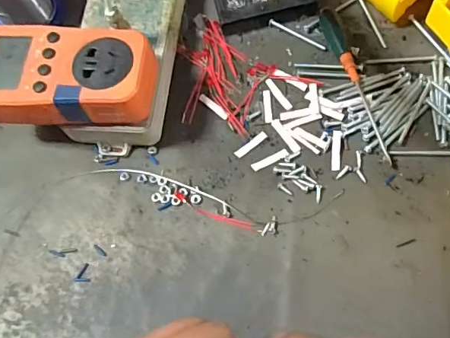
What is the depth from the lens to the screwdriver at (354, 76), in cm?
34.8
